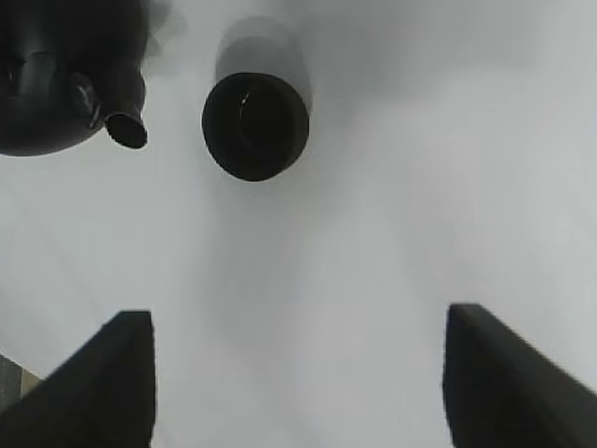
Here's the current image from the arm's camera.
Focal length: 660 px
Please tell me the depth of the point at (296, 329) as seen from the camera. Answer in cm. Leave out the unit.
35.7
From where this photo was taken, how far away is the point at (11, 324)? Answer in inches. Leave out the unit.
17.9
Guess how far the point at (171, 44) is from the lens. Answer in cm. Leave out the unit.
34.4
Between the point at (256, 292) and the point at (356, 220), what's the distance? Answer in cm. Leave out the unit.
7.3
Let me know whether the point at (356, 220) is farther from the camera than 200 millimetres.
Yes
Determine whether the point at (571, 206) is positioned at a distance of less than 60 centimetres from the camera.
Yes
